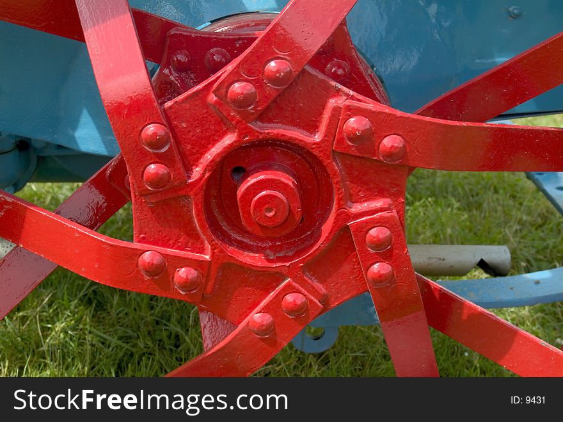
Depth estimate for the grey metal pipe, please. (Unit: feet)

4.3 feet

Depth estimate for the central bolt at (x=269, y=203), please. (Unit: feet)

3.0 feet

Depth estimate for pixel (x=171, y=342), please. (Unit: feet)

4.6 feet

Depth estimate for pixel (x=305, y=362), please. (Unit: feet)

4.5 feet

